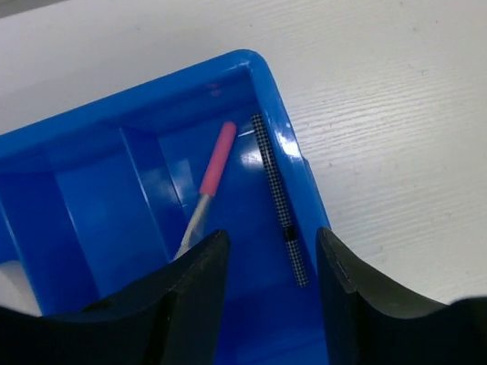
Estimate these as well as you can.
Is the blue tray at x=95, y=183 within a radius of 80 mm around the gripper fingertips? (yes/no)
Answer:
no
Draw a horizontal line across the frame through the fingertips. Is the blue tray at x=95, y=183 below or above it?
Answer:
above
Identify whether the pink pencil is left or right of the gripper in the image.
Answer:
left
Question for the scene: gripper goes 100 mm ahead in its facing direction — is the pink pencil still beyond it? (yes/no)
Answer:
no
